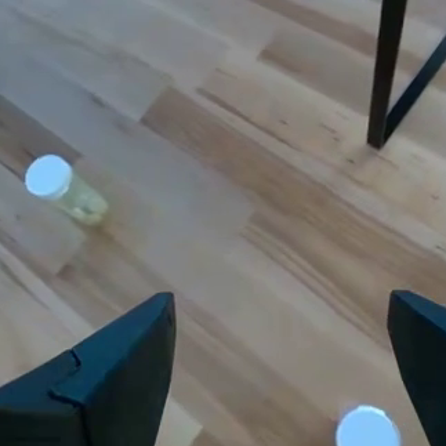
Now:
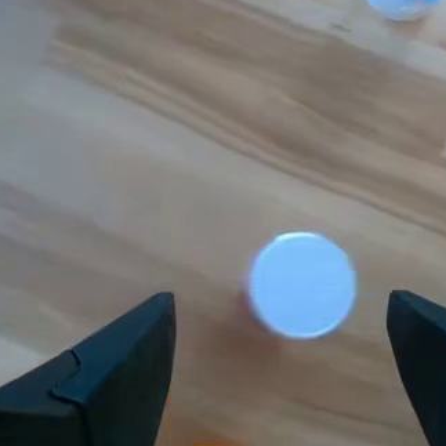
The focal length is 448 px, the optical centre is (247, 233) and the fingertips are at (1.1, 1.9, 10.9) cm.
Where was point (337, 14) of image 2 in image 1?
[442, 239]
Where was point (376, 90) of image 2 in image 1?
out of view
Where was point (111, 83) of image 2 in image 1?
[277, 257]
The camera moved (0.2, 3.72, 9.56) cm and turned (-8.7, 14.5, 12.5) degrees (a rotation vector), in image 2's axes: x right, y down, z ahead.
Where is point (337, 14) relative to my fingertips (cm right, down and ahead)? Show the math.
In image 1: (442, 239)
Lens distortion: small
Without the rotation = (442, 239) rotated by (8.7, -14.5, -12.5) degrees = (310, 145)
Parallax in y = 145 - 14 = 131 px
Pixels from centre = 145 - 233 = -88 px
Depth = (focal length × move down - pixels from centre × move ahead) / parallax = (448 × 3.72 - (-88) × 9.56) / 131 = (1666.56 - (-841.28)) / 131 = 2507.84 / 131 = 19.1 cm
Right of the camera = (x - centre x) × depth / focal length = (337 - 247) × 19.1 / 448 = 3.8 cm
Down from the camera = (y - centre y) × depth / focal length = (14 - 233) × 19.1 / 448 = -9.3 cm
From the fingertips = (right, down, depth) - fingertips = (3.8, -9.3, 19.1) - (1.1, 1.9, 10.9) = (2.7, -11.2, 8.2) cm
If I closed now, would that point be between the fingertips? no
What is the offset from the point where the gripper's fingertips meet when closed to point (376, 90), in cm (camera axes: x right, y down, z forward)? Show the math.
In image 1: out of view, so can't triangulate
Estimated depth ≈ 18.6 cm
Right of the camera = (x - centre x) × depth / focal length = (376 - 247) × 18.6 / 448 = 5.4 cm
Down from the camera = (y - centre y) × depth / focal length = (90 - 233) × 18.6 / 448 = -5.9 cm
From the fingertips = (right, down, depth) - fingertips = (5.4, -5.9, 18.6) - (1.1, 1.9, 10.9) = (4.3, -7.8, 7.7) cm
If I closed now, would that point be between the fingertips? no
